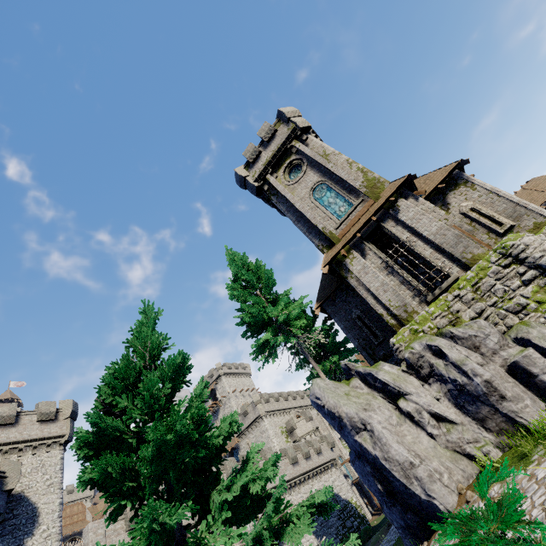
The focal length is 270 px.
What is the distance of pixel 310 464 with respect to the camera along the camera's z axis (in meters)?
36.2

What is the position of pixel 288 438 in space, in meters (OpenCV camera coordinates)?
(2.82, 29.67, 48.81)

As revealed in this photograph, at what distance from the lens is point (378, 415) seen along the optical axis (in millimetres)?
10680

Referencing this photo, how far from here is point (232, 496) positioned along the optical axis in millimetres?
5801

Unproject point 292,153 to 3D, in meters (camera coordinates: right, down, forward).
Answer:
(1.58, -9.87, 22.48)

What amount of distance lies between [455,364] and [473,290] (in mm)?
3952

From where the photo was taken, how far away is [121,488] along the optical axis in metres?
5.34

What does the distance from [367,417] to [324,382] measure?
339cm

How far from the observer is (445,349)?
1001 centimetres

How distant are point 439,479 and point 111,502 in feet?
29.6

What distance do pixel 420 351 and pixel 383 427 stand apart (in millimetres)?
3283

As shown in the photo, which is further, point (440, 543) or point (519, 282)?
point (519, 282)

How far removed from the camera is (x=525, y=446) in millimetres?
6742

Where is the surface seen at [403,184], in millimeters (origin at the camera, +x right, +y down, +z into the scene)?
(7305, -4958, 15328)

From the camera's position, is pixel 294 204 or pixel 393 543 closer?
pixel 294 204

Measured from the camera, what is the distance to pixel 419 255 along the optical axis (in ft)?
46.2

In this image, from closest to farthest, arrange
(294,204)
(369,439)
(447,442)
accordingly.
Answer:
1. (447,442)
2. (369,439)
3. (294,204)

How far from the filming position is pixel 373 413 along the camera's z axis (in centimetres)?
1081

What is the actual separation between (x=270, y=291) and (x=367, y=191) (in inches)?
346

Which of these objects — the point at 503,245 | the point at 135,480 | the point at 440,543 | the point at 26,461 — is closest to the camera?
the point at 440,543

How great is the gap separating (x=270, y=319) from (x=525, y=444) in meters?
13.5

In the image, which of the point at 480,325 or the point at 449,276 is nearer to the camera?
the point at 480,325

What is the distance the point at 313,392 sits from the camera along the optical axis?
44.7 feet
